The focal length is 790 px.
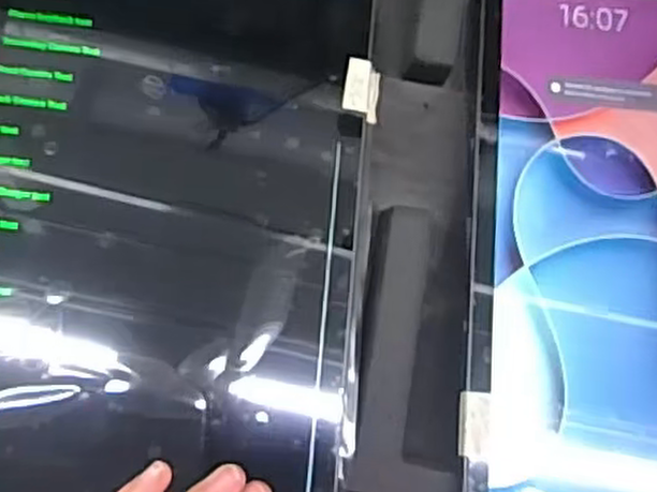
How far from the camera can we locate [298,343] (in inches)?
12.32

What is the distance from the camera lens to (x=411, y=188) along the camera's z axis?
13.71 inches

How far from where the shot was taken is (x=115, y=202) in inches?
12.34

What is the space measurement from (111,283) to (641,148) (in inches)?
9.23

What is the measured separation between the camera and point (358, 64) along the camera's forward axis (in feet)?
1.120

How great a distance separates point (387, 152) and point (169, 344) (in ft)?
0.416

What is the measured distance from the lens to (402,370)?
321 mm

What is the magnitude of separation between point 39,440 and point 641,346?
0.240 meters

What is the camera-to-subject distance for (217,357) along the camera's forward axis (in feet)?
1.002

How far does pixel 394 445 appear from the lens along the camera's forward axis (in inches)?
12.48

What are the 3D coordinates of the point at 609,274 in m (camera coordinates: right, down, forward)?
(0.117, 0.011, 0.341)

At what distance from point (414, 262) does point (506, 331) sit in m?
0.046

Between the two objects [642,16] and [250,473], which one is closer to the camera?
[250,473]

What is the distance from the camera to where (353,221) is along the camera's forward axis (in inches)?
12.87

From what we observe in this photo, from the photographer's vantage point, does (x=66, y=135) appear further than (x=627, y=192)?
No

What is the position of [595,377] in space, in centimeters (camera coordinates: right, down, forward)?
(10.6, 5.2, 32.9)

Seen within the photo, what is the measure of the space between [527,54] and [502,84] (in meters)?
0.019

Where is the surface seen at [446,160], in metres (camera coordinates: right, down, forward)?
(0.052, -0.039, 0.356)

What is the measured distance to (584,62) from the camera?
361 mm

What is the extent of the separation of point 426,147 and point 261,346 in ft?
0.388
